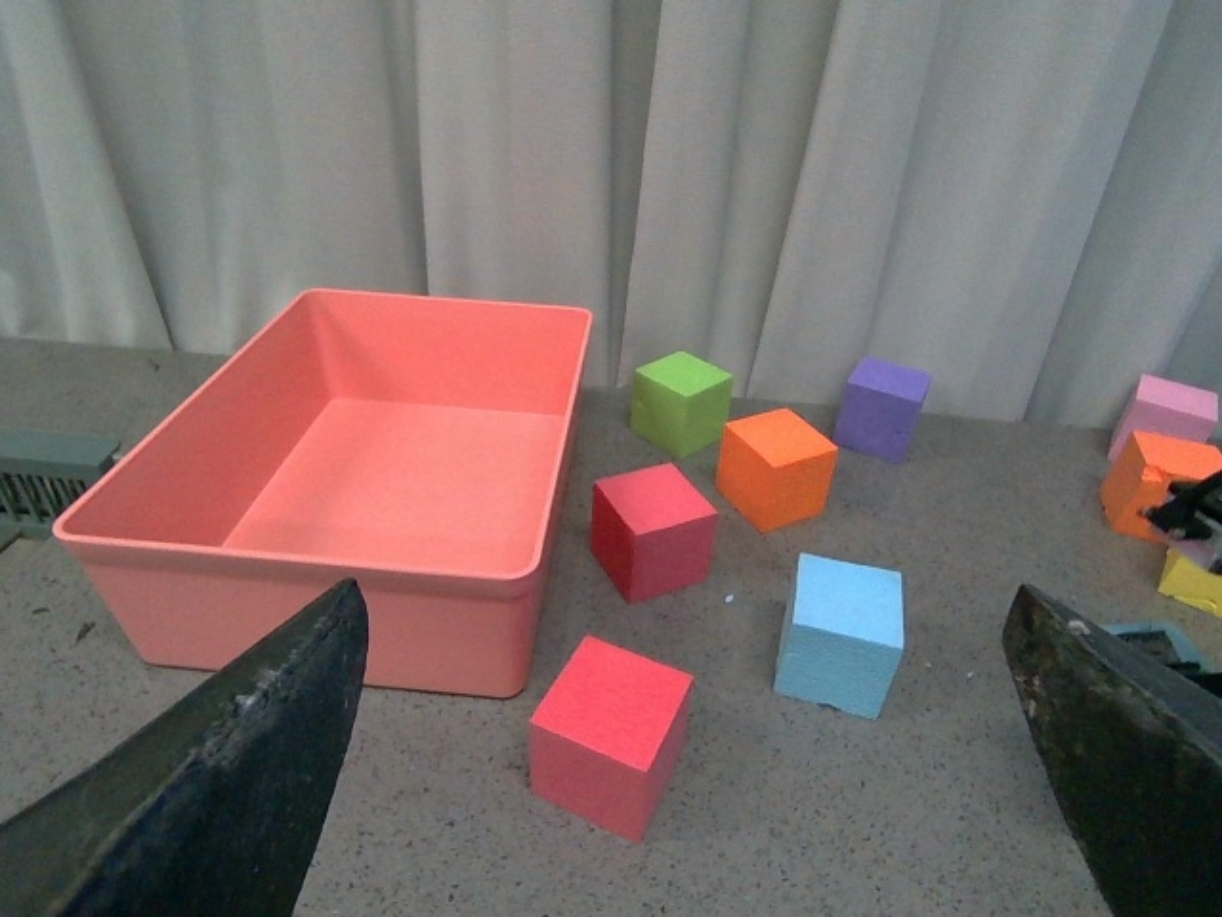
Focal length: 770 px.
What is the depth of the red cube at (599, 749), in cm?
36.0
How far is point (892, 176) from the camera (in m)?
0.607
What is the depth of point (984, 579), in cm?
53.0
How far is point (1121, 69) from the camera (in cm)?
55.5
